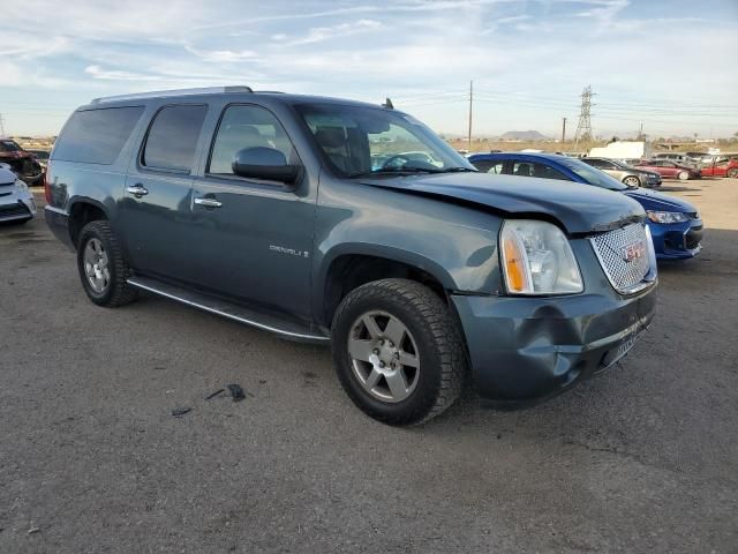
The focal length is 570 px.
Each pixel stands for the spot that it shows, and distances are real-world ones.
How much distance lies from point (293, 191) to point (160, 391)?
58.3 inches

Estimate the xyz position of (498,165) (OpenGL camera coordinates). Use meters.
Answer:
(1.89, 1.62, -8.27)

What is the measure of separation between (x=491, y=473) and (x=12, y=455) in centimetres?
232

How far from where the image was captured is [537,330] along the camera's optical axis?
2564mm

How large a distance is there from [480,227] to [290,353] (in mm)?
2022

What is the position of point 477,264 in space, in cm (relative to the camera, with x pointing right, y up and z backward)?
(51, 6, -264)

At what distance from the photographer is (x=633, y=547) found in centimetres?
221

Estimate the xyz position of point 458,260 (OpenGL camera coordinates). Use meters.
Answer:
(0.42, 0.08, -2.69)

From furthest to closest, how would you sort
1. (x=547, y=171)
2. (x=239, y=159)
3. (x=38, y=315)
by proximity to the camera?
(x=547, y=171) > (x=38, y=315) > (x=239, y=159)

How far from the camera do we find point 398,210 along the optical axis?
2.92m

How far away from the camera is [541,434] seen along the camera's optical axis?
3094 millimetres

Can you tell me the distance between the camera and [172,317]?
4945 mm

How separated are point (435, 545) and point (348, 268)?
5.21 feet

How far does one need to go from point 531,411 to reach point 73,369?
2.97 metres

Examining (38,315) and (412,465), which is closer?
(412,465)

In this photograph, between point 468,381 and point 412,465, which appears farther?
point 468,381

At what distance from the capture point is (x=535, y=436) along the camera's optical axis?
3.07 meters

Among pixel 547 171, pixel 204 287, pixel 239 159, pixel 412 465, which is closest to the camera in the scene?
pixel 412 465

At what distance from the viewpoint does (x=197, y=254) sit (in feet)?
13.0

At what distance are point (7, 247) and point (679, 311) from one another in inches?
343

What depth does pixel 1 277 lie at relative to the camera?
6.41 metres

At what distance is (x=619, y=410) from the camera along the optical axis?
132 inches
